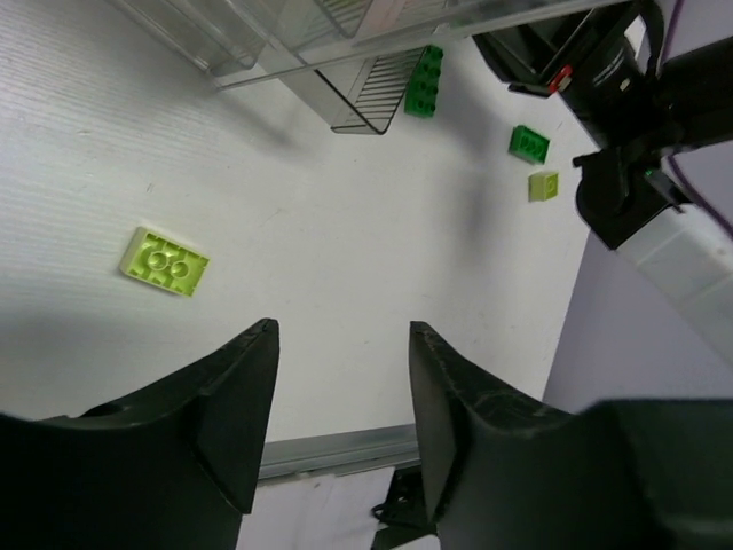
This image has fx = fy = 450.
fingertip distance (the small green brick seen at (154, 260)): 20.3cm.
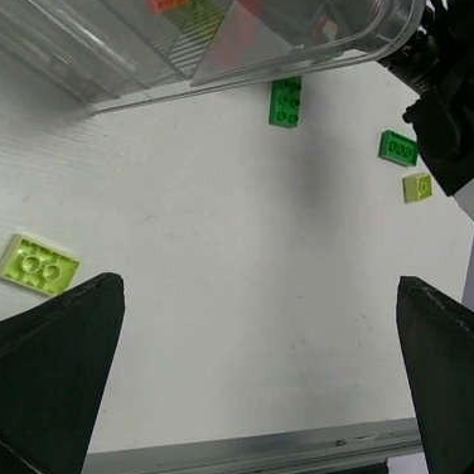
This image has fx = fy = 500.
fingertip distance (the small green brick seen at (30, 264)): 27.5cm.
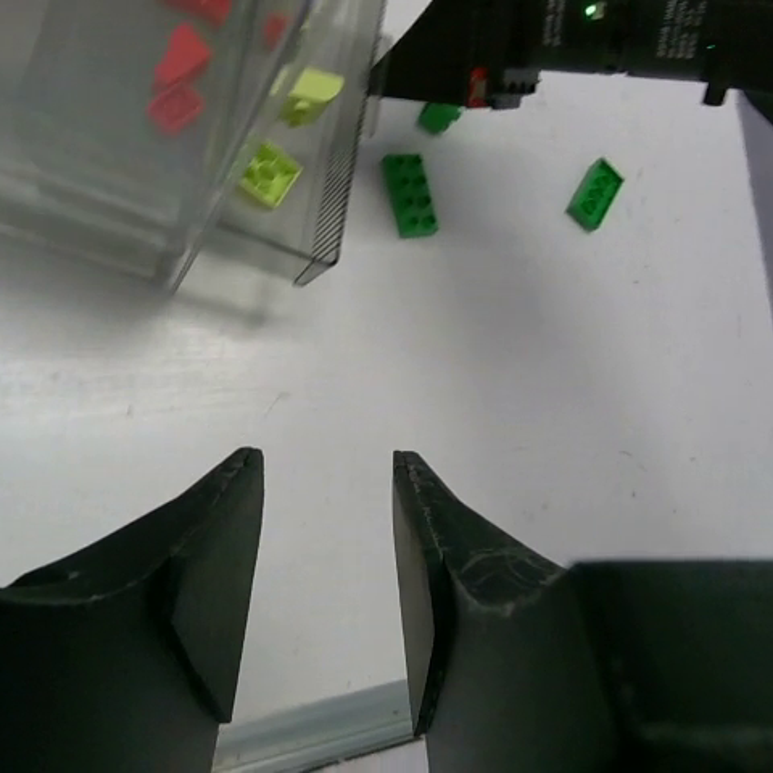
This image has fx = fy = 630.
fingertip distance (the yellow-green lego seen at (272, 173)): 26.8cm.
